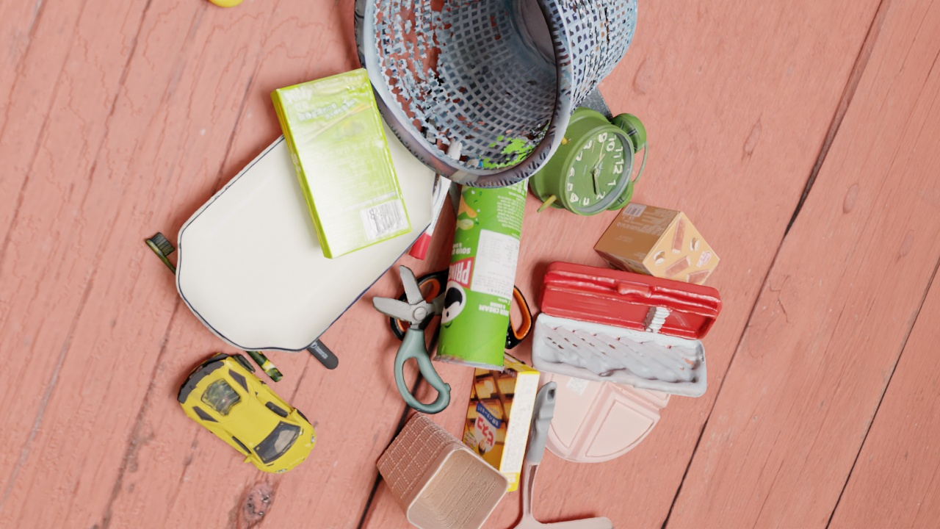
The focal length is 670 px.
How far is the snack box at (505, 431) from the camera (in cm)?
76.1
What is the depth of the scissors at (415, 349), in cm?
71.5
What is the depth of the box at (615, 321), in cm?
75.8
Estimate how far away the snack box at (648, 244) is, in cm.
81.3
